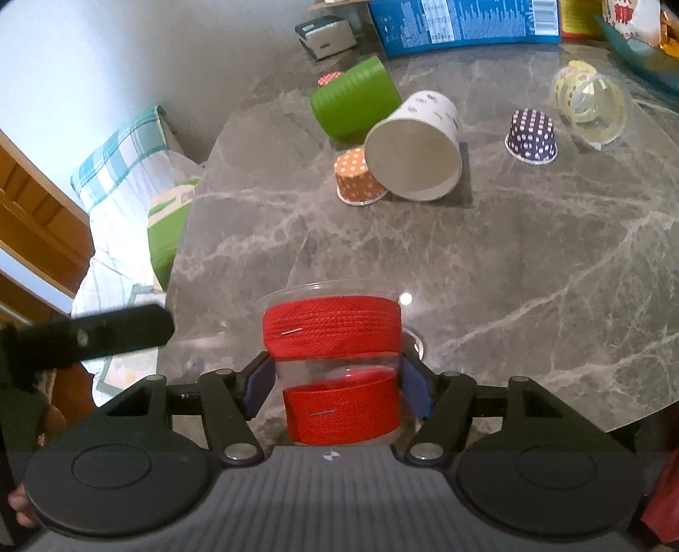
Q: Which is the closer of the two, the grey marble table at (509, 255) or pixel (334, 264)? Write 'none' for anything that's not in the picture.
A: The grey marble table at (509, 255)
